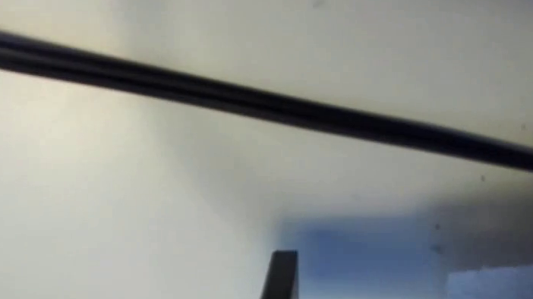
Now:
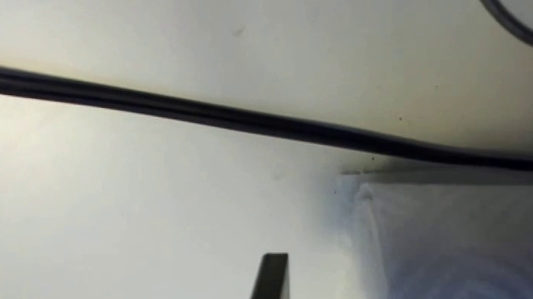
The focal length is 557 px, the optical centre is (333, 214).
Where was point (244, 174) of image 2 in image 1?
[312, 187]
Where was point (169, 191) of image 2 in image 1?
[216, 204]
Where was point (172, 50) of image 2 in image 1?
[230, 22]
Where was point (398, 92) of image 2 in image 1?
[522, 88]
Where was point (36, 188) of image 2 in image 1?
[52, 193]
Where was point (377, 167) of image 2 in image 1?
[485, 186]
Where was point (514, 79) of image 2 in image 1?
out of view
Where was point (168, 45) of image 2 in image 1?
[224, 15]
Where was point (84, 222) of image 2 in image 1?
[109, 238]
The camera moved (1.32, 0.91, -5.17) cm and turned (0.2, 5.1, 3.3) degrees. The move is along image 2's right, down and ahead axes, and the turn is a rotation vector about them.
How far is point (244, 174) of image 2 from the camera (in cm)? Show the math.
In image 1: (312, 187)
Lens distortion: small
With the camera's turn undone = (312, 187) rotated by (-0.2, -5.1, -3.3) degrees = (261, 191)
Disparity in x = 261 - 244 = 17 px
Pixels from centre = 261 - 333 = -72 px
Depth = (focal length * move right - pixels from centre * move ahead) / disparity = (557 * 1.32 - (-72) * (-5.17)) / 17 = (735.24 - 372.24) / 17 = 363 / 17 = 21.4 cm
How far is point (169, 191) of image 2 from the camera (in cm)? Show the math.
In image 1: (216, 204)
Lens distortion: small
With the camera's turn undone = (216, 204) rotated by (-0.2, -5.1, -3.3) degrees = (163, 214)
Disparity in y = 214 - 191 = 23 px
Pixels from centre = 214 - 214 = 0 px
Depth = (focal length * move down - pixels from centre * move ahead) / disparity = (557 * 0.91 - 0 * (-5.17)) / 23 = (506.87 - 0) / 23 = 506.87 / 23 = 22.0 cm
